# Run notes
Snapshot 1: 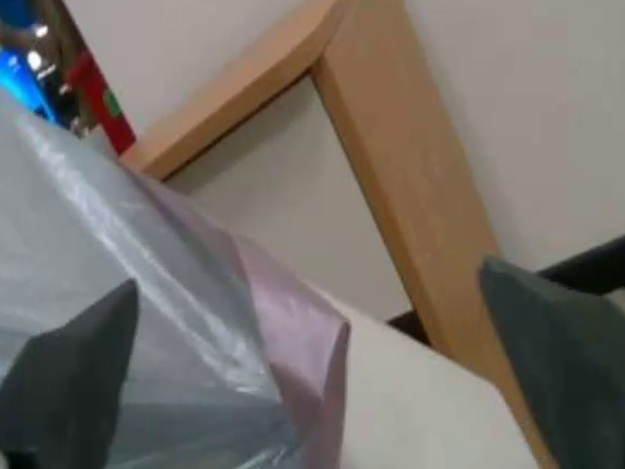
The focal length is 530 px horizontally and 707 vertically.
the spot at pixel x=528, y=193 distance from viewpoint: 729 millimetres
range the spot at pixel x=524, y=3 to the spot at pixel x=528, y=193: 184 millimetres
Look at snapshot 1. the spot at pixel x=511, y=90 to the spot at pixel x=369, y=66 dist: 319 millimetres
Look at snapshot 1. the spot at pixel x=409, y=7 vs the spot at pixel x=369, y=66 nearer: the spot at pixel x=369, y=66
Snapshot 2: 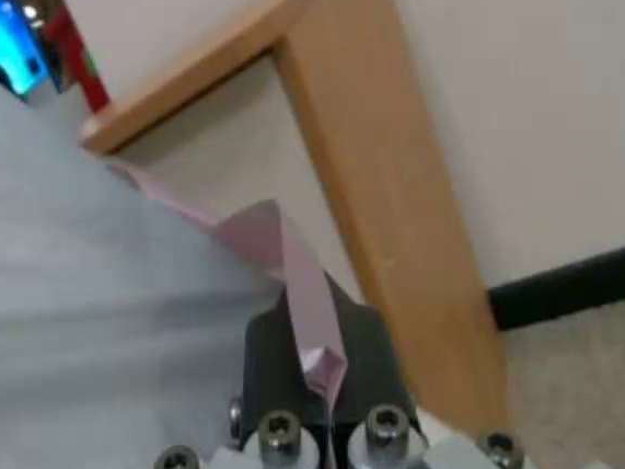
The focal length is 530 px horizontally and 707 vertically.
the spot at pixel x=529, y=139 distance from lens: 674 millimetres
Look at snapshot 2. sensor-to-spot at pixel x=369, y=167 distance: 411 millimetres
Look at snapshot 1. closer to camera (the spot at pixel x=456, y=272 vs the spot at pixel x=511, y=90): the spot at pixel x=456, y=272
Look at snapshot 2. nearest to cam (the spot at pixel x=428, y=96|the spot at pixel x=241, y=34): the spot at pixel x=241, y=34
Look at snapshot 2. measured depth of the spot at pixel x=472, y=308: 635 millimetres
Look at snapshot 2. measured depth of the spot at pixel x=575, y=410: 639 millimetres
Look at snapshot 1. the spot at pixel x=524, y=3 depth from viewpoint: 649 millimetres
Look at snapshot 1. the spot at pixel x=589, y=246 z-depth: 741 millimetres
